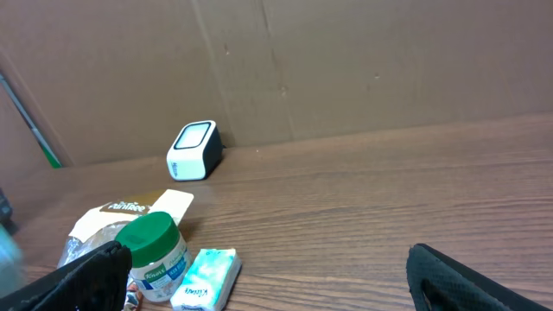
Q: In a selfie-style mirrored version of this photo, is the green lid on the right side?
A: yes
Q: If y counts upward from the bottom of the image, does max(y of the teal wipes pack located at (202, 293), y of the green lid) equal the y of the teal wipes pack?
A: no
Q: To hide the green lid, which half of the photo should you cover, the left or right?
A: left
